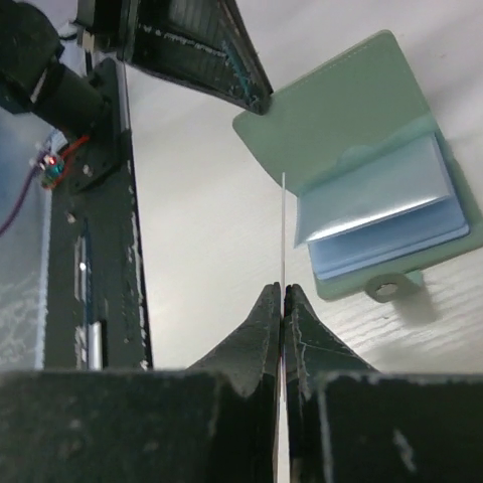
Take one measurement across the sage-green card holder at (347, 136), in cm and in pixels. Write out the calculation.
Physical size ≈ 13.4 cm
Opposite edges: (310, 73), (419, 288)
Size in pixels = √((419 − 310)² + (288 − 73)²) = 241 px
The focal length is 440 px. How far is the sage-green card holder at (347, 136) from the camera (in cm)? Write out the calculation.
Depth = focal length × physical size ÷ size in pixels = 440 × 13.4 ÷ 241 = 24.5 cm
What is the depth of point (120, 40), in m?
0.23
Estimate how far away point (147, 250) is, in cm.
37.4
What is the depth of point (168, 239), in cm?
36.6
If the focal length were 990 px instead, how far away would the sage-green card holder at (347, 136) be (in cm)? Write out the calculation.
Depth = focal length × physical size ÷ size in pixels = 990 × 13.4 ÷ 241 = 55.0 cm
